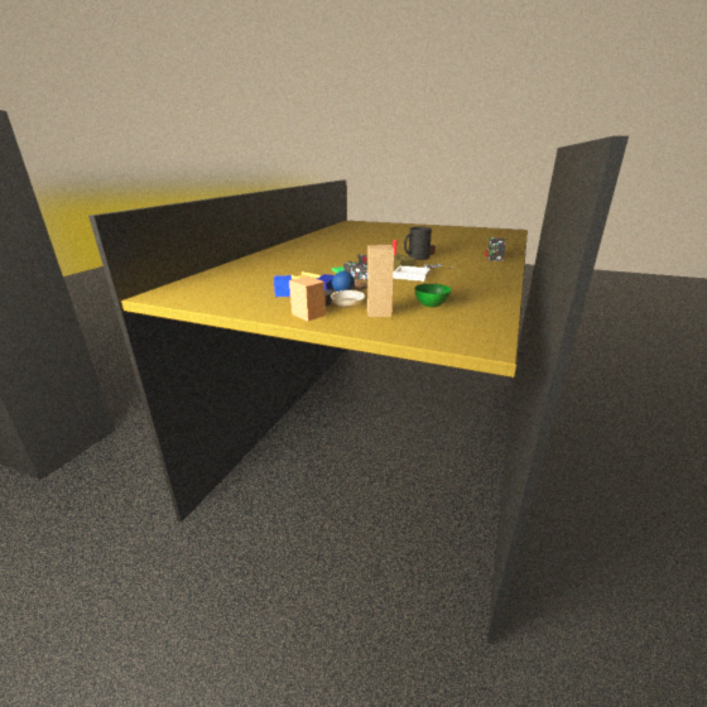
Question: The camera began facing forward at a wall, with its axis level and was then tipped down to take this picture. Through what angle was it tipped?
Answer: ~27 deg

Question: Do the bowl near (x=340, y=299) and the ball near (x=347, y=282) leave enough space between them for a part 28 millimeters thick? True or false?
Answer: false

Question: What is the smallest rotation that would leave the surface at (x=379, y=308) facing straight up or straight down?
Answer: ~90 deg

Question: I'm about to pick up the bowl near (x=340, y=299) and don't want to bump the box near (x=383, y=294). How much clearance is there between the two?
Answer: ~28 millimeters

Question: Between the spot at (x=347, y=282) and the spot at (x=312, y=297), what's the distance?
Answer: ~198 millimeters

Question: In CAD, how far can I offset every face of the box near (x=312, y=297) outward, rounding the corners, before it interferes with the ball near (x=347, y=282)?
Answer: ~125 millimeters

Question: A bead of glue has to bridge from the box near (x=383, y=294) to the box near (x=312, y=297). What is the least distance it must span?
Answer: ~109 millimeters

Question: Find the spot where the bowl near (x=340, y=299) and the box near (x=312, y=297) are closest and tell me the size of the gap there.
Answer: ~54 millimeters

